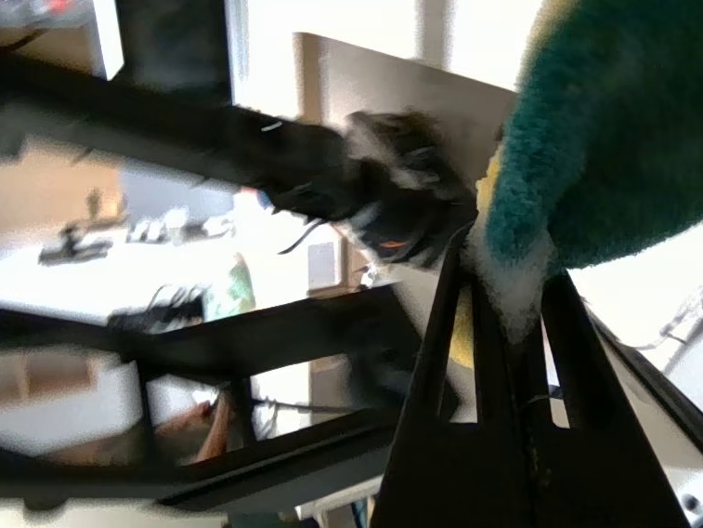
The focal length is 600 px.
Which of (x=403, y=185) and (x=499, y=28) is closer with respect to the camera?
(x=499, y=28)

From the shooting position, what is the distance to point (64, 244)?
3354 mm

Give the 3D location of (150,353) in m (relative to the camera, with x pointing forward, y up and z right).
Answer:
(0.301, -0.042, -0.093)

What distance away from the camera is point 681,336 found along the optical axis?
3.493ft

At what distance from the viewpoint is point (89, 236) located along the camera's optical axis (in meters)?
3.398

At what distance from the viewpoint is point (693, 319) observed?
3.406 feet

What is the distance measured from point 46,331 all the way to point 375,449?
0.151 m

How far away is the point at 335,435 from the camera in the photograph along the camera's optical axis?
273mm

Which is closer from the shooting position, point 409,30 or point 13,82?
point 13,82

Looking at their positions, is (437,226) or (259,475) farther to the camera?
(437,226)

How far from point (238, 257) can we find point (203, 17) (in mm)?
742

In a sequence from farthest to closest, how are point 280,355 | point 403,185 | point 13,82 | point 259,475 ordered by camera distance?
point 403,185
point 13,82
point 280,355
point 259,475

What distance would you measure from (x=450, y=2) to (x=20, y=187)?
10.532 feet

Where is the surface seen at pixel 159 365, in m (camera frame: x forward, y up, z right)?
(0.302, -0.049, -0.090)

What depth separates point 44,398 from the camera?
514.7cm

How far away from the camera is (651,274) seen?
1126 mm

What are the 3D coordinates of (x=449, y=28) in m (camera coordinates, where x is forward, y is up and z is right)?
(0.590, 0.236, 0.098)

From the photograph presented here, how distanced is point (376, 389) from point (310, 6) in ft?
2.785

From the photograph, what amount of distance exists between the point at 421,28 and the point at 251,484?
531 mm

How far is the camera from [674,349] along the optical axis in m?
1.082

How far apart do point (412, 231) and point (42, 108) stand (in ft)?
1.166

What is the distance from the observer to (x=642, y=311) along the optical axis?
3.751ft

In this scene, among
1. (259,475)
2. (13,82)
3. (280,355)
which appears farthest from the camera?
(13,82)
